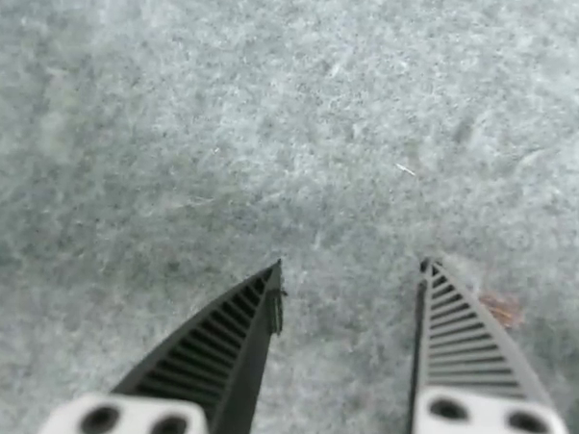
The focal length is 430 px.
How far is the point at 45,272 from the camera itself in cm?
14.7

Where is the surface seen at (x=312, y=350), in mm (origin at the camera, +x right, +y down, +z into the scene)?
(8, 45, 145)

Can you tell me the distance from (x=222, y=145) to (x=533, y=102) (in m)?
0.11

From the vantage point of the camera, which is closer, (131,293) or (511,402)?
(511,402)

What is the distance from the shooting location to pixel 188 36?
0.519 feet

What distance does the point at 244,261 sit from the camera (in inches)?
5.85

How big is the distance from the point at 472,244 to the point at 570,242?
0.04 m

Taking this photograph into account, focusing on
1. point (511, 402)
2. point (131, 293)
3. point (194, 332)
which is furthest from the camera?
point (131, 293)

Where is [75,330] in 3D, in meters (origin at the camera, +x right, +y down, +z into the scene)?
(-0.071, 0.037, 0.145)

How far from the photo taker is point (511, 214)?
0.496 feet

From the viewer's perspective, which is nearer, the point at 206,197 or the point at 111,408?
the point at 111,408

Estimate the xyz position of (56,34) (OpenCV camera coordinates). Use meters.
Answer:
(-0.084, -0.066, 0.158)

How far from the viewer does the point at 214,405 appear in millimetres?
83

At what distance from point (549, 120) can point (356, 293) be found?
94mm

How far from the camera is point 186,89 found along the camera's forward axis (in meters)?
0.16

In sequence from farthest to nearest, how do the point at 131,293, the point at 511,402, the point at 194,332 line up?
the point at 131,293 > the point at 194,332 > the point at 511,402

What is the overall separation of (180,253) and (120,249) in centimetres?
2.0

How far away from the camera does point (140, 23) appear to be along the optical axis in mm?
159

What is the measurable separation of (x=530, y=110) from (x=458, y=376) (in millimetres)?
118

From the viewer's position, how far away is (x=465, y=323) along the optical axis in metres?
0.09

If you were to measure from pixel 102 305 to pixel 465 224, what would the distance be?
127mm

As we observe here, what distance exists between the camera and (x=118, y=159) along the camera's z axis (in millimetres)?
152
